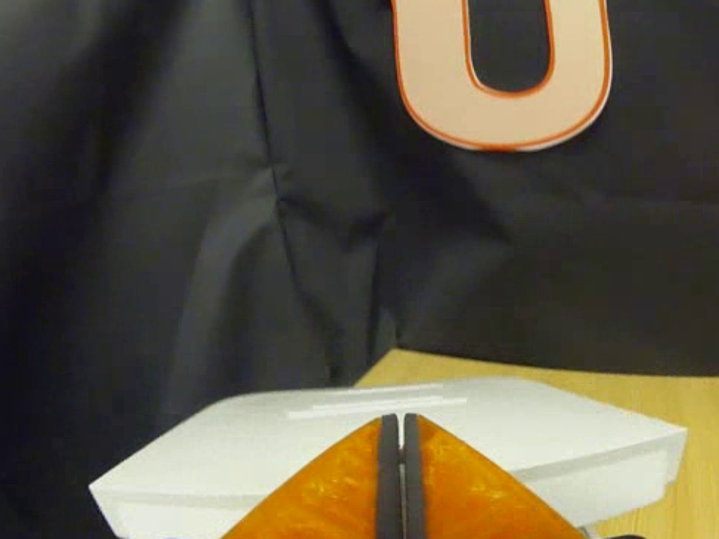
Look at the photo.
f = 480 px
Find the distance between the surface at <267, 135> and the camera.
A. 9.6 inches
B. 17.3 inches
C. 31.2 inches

C

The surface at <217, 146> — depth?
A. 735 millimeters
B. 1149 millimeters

A

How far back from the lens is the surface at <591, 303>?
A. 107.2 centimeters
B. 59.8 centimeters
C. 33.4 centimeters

B

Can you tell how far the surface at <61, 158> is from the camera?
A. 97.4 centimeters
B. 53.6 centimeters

B

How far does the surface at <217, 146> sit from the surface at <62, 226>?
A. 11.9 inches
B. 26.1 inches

A

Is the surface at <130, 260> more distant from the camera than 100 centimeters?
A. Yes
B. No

B

